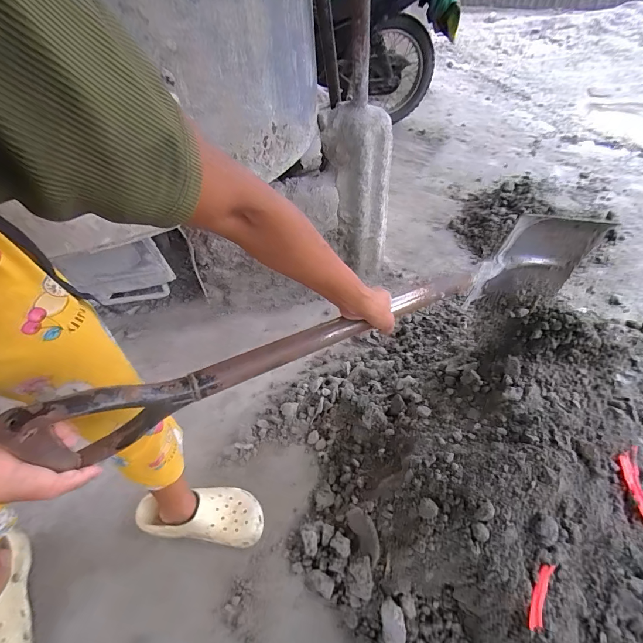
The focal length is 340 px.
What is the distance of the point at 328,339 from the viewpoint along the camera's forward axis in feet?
1.567

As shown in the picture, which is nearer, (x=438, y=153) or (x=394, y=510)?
(x=394, y=510)

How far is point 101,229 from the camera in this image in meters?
0.617

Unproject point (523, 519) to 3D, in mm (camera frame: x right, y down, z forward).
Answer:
(344, 338, 582)

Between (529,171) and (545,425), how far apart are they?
6.299 ft

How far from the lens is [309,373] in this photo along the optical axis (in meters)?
1.059

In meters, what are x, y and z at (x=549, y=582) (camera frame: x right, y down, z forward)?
(0.375, 0.429, 0.560)

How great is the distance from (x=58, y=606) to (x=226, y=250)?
0.913 m

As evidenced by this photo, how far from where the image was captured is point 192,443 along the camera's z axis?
894 mm

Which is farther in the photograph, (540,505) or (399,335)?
(399,335)

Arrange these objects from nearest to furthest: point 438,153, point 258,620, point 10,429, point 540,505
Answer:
point 10,429, point 540,505, point 258,620, point 438,153

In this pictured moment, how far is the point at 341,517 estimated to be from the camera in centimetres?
74.7

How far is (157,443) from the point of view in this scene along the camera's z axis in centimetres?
57.3

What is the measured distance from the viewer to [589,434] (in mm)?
669

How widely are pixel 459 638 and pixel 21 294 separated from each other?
828mm

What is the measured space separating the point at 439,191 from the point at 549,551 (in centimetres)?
177.6

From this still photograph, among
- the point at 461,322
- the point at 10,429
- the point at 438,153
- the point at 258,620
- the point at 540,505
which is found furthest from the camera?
the point at 438,153

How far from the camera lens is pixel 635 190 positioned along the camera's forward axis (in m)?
1.835

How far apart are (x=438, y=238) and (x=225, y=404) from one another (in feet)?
3.850

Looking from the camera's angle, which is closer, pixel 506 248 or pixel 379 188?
pixel 506 248

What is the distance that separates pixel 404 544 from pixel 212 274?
91.5 cm

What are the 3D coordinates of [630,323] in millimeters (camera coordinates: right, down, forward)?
(1047, 7, 1153)

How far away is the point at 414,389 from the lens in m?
0.860
